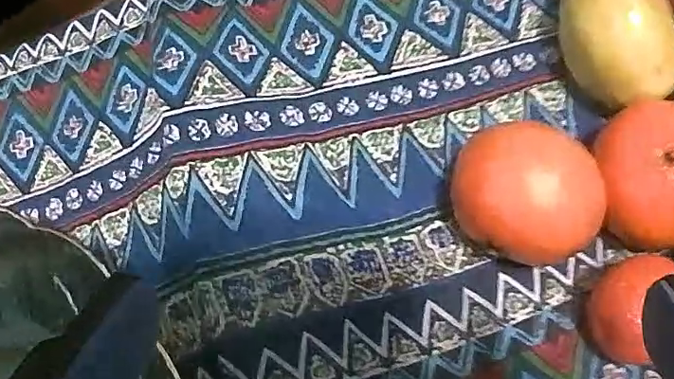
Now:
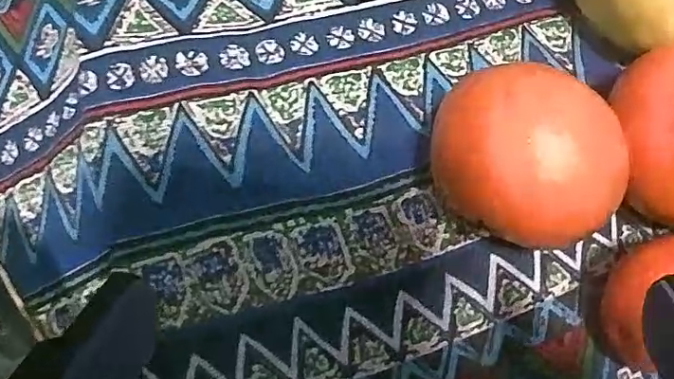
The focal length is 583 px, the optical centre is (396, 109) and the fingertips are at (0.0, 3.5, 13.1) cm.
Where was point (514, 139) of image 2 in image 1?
[516, 180]
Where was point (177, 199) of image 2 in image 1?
[250, 228]
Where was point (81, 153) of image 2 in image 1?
[167, 191]
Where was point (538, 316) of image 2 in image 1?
[538, 322]
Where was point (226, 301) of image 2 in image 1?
[290, 307]
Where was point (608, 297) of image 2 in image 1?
[593, 307]
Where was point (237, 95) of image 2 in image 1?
[295, 146]
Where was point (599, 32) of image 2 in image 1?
[587, 93]
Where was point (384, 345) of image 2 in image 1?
[415, 342]
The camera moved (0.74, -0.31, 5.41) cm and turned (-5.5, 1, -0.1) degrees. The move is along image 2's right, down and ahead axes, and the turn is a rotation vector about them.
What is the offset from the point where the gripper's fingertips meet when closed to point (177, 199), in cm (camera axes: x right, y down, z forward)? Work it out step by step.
In image 1: (250, 228)
Lens distortion: too large to triangulate
Depth by eye ~ 18.1 cm
Right of the camera ~ -7.2 cm
Down from the camera ~ 3.0 cm
From the fingertips = (right, down, depth) - fingertips = (-7.2, 3.0, 18.1) - (0.0, 3.5, 13.1) = (-7.2, -0.5, 5.0) cm
Between the fingers? no
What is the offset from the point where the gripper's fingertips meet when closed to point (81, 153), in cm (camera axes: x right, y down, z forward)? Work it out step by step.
In image 1: (167, 191)
Lens distortion: too large to triangulate
Depth by eye ~ 18.5 cm
Right of the camera ~ -11.2 cm
Down from the camera ~ 1.6 cm
From the fingertips = (right, down, depth) - fingertips = (-11.2, 1.6, 18.5) - (0.0, 3.5, 13.1) = (-11.2, -1.9, 5.4) cm
Between the fingers? no
